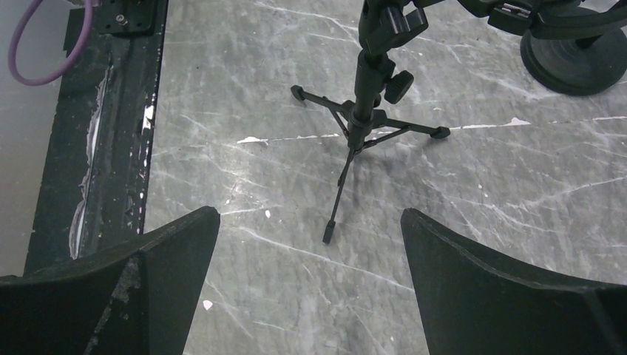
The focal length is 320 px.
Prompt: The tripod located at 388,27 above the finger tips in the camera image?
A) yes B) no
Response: A

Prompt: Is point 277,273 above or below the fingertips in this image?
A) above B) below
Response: B

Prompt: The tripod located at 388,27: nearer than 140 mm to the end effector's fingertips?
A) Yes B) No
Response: A

